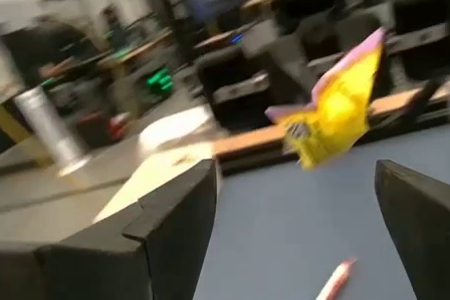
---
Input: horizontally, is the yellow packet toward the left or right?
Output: right
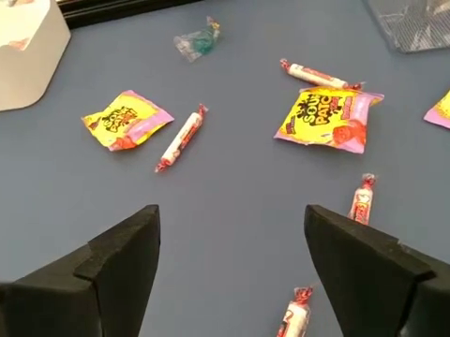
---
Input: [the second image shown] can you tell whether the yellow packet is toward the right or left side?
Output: left
